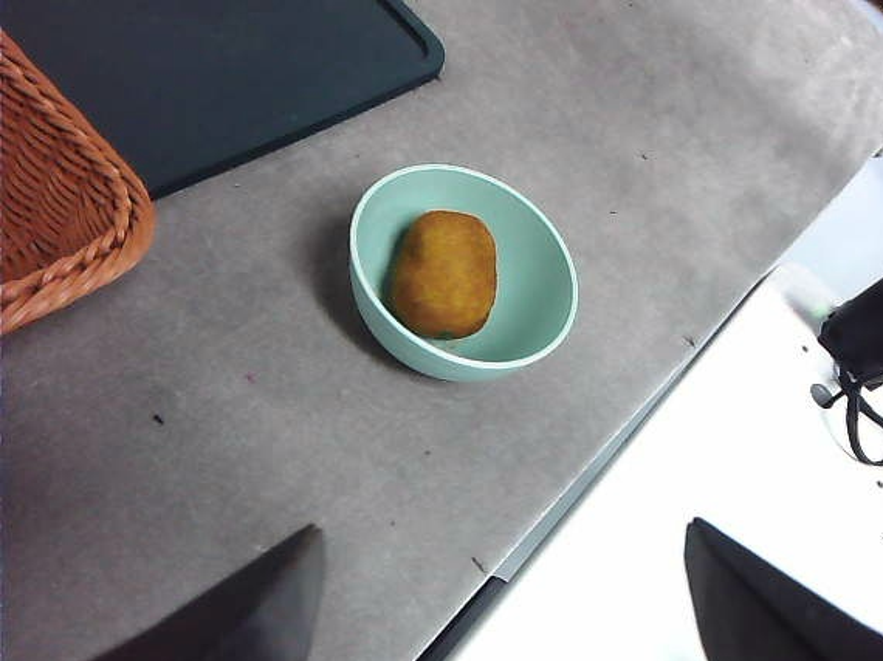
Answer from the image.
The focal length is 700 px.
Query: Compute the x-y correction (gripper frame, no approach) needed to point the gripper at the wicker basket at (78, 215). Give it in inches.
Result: left by 7.0 inches / up by 1.2 inches
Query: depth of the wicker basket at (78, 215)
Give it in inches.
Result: 11.4 inches
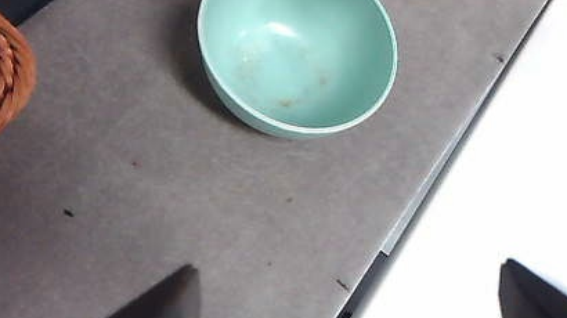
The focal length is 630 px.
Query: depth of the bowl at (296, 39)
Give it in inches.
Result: 16.6 inches
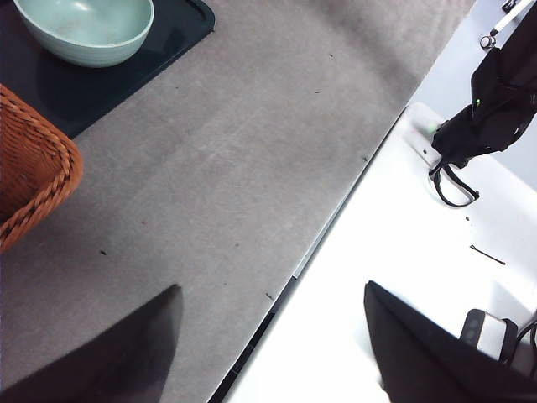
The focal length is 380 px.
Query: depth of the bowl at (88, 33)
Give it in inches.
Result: 16.3 inches
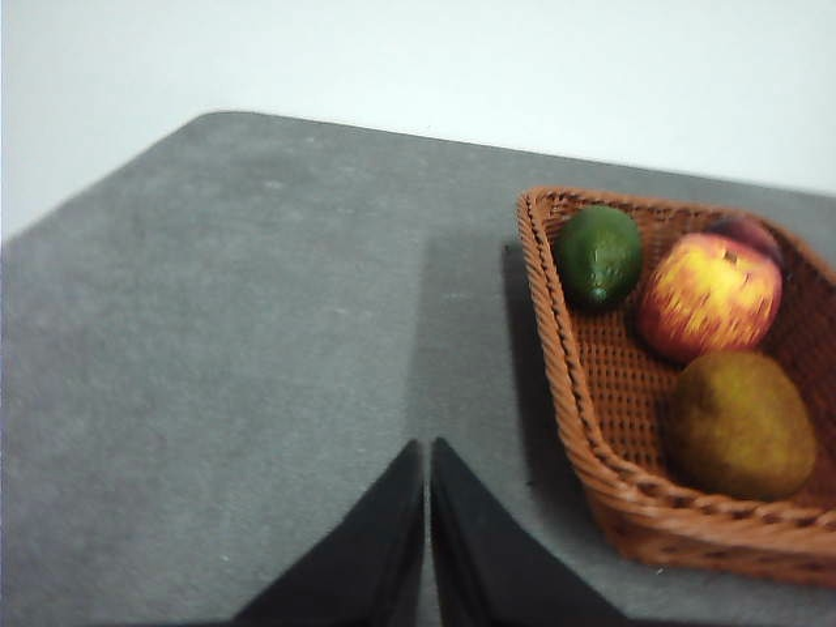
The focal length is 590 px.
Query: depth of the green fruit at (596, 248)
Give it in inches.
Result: 14.3 inches
